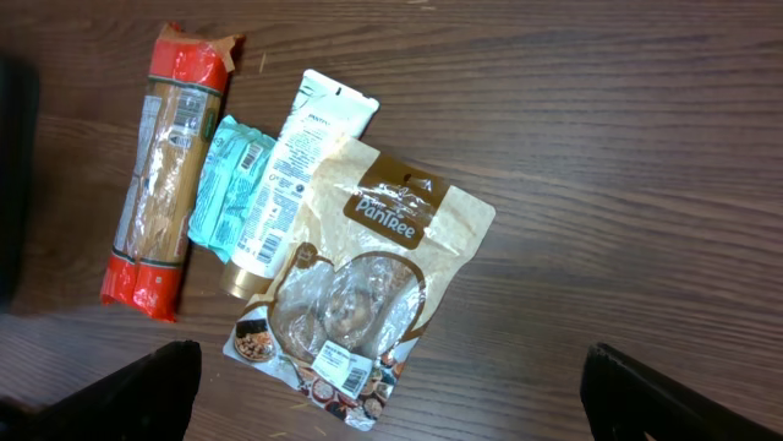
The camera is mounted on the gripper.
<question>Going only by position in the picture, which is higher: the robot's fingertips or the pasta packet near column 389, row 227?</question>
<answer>the pasta packet near column 389, row 227</answer>
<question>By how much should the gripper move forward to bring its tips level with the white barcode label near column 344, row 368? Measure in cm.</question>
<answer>18.3 cm</answer>
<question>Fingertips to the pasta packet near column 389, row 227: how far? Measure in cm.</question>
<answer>23.8 cm</answer>
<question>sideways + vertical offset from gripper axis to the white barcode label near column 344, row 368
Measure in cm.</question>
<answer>left: 3.8 cm and down: 18.6 cm</answer>
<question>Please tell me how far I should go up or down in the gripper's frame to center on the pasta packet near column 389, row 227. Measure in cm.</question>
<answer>down: 7.3 cm</answer>
